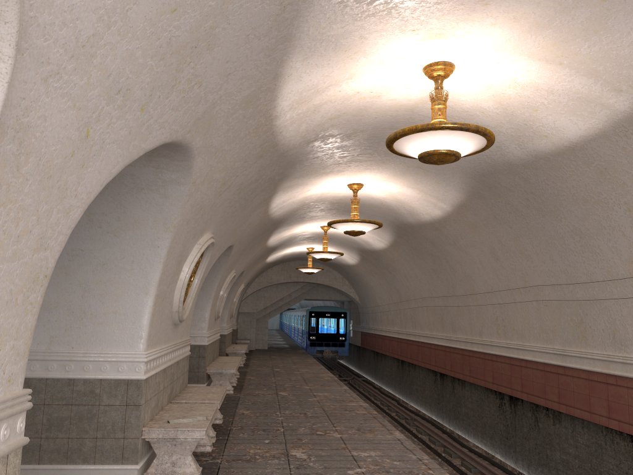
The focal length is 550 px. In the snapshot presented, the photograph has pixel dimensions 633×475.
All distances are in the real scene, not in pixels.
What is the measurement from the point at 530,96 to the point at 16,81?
194 inches

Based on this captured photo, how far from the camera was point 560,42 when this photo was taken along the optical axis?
180 inches

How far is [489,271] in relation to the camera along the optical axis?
1015 cm

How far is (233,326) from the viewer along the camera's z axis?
2301cm

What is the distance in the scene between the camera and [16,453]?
8.37 feet

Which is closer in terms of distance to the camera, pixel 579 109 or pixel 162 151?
pixel 162 151

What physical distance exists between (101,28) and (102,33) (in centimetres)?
3

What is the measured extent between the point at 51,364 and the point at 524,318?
730 centimetres

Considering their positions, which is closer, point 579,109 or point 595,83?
point 595,83

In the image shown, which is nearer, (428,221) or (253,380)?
(428,221)

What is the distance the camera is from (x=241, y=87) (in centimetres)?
404

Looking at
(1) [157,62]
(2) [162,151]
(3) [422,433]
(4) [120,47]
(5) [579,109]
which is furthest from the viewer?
(3) [422,433]

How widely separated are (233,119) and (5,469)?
9.69 ft

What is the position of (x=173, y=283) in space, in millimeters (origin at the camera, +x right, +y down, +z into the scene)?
(-1615, 520, 6186)

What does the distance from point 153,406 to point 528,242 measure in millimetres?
5791

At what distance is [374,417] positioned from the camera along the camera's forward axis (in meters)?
8.91

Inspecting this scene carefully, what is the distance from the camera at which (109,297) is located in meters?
5.30

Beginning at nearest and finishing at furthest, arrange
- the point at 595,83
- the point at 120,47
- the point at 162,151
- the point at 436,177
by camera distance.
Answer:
the point at 120,47 < the point at 162,151 < the point at 595,83 < the point at 436,177

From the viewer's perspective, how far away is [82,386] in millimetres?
5189

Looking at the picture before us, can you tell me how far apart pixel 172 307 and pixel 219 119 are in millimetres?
3052

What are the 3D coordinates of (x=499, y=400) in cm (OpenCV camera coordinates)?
(350, 312, 1051)

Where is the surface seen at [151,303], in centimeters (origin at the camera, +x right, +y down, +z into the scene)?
(-161, 64, 536)

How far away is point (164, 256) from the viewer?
529 centimetres
